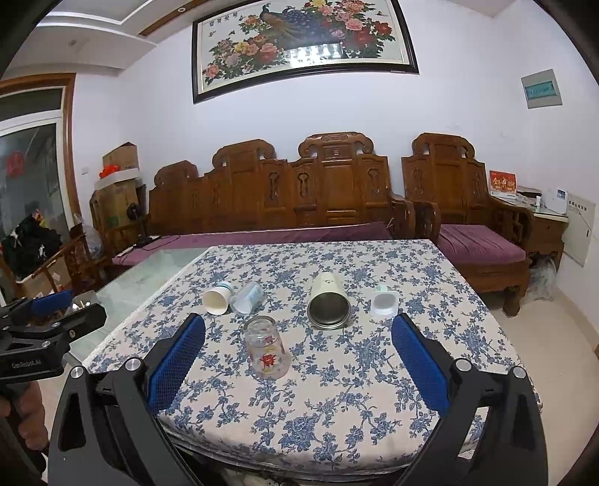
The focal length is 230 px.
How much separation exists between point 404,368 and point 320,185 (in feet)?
4.537

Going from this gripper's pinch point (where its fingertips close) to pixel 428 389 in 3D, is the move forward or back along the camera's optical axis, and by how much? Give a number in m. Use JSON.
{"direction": "back", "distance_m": 0.061}

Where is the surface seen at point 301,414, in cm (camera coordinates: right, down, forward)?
(0.5, 24.7, 28.6)

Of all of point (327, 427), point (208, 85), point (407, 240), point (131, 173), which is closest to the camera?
point (327, 427)

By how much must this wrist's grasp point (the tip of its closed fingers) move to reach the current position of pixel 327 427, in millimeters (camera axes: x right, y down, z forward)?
(42, 216, 131)

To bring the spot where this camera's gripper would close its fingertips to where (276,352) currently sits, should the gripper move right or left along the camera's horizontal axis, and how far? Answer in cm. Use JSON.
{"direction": "left", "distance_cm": 3.6}

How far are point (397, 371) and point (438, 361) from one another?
1.103 ft

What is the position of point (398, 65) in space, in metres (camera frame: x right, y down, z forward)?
(0.731, -1.363, 1.148)

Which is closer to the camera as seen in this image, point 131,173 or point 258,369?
point 258,369

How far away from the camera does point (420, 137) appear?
4.301ft

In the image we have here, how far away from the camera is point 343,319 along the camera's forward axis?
47.0cm

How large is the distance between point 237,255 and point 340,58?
1571 mm

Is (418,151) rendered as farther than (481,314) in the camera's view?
Yes

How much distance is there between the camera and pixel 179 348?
0.275 feet

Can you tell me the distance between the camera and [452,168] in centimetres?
130.3

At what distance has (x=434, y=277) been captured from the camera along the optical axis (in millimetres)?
598

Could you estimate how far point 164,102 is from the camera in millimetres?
1573

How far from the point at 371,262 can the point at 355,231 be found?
0.669 m

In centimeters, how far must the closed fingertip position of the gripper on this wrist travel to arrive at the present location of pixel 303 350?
33.0

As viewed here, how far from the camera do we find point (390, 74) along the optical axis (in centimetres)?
120.5

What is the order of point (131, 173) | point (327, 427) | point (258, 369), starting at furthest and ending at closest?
point (131, 173) > point (258, 369) > point (327, 427)

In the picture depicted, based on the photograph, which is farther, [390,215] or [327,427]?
[390,215]

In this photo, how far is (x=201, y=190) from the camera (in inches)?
69.01

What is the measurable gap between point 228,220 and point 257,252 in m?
0.923

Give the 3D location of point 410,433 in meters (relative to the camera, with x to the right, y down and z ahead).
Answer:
(0.158, 0.257, 0.221)

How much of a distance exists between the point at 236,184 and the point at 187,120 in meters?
0.808

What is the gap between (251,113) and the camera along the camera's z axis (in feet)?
4.968
